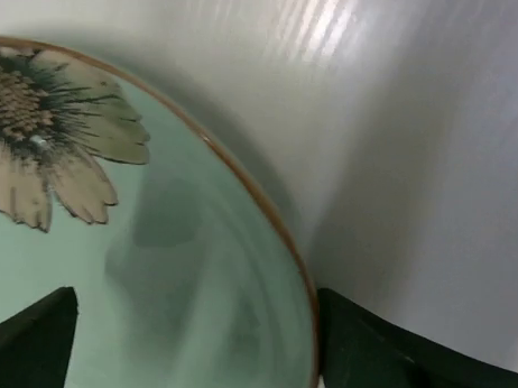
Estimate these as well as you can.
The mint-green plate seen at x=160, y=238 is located 2.3 centimeters from the end effector's fingertips.
